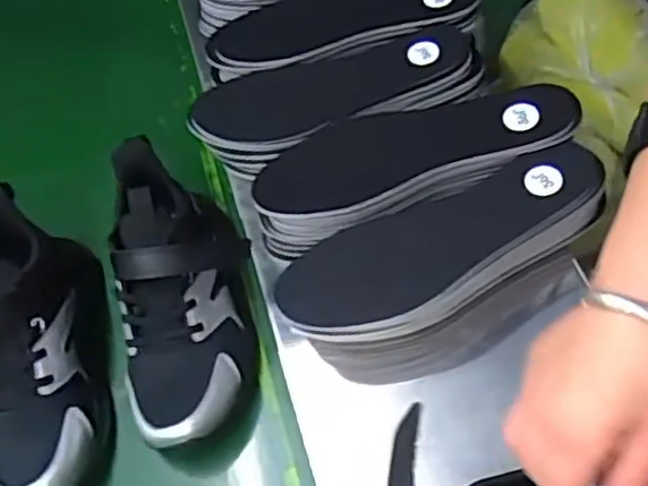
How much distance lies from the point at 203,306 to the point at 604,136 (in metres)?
0.768

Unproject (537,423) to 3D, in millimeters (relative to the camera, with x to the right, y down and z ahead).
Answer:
(99, 84, 315)

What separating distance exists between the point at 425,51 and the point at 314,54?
0.094 meters

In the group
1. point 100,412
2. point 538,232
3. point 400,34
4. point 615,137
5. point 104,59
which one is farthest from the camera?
point 615,137

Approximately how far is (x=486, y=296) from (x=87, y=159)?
40.9 cm

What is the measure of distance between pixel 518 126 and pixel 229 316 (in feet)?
0.858

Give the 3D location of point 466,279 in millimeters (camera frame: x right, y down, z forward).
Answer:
(99, 25, 478)

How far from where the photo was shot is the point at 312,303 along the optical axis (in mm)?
482

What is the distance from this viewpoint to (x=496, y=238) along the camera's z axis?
485 millimetres

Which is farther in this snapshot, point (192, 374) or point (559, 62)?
point (559, 62)

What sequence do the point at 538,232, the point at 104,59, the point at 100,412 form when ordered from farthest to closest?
the point at 104,59 → the point at 100,412 → the point at 538,232

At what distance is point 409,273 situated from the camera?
0.484 m

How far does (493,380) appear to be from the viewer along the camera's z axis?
1.600 ft

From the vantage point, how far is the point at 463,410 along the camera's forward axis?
0.478m

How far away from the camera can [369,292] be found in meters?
0.479

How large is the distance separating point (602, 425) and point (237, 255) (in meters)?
0.314

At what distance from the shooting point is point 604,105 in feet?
3.500

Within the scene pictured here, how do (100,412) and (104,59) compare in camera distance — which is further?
(104,59)

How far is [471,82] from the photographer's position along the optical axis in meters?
0.589

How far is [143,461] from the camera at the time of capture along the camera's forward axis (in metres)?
0.548

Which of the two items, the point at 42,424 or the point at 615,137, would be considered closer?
the point at 42,424

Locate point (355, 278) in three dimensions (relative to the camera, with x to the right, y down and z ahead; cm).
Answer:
(2.3, 2.4, 49.0)

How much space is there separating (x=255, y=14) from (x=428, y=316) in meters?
0.337
